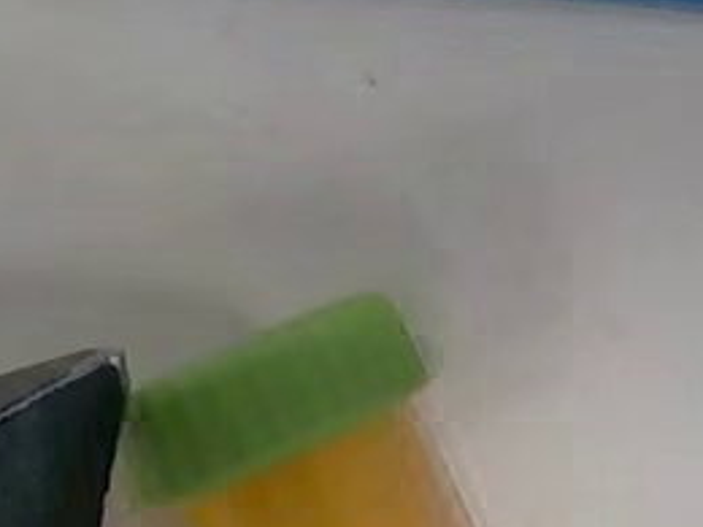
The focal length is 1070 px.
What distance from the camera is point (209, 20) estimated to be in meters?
0.140

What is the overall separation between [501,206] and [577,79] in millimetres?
23

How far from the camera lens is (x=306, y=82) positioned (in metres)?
0.141

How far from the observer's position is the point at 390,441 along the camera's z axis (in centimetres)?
12.3

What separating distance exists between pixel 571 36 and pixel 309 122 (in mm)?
42

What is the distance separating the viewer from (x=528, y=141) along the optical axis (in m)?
0.146

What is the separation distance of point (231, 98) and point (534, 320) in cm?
4.9

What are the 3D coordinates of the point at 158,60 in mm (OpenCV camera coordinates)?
(-24, -26, 137)

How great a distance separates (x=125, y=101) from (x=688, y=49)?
0.269 ft

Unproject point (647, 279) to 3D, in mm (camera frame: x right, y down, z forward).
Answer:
(41, 2, 146)

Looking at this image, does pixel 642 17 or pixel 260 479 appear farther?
pixel 642 17

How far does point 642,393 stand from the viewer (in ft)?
0.464

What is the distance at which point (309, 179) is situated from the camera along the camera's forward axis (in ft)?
0.451

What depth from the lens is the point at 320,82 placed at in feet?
0.464

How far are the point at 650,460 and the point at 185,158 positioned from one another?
72 mm

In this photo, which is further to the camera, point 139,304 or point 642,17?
point 642,17

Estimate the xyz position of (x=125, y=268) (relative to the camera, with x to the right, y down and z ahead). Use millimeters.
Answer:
(-27, 1, 129)

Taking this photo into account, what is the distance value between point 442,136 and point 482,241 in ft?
0.050

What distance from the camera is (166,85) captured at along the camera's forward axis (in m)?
0.136

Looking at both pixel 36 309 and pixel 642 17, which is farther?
pixel 642 17

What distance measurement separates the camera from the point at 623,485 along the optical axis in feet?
0.453
